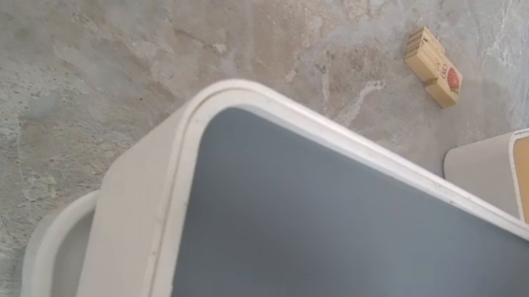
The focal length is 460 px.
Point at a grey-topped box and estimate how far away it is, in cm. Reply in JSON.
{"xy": [354, 291], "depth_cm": 12.1}
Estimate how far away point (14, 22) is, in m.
0.213
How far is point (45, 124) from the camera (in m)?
0.216
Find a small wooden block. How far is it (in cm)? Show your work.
Location: (433, 64)
Endpoints: (410, 36), (457, 100)
Apparent span = sqrt((457 - 410)^2 + (100 - 36)^2) = 79 px
Real span: about 6.7 cm
Depth = focal length * real span / apparent span = 460 * 6.7 / 79 = 39.0 cm
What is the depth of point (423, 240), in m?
0.137
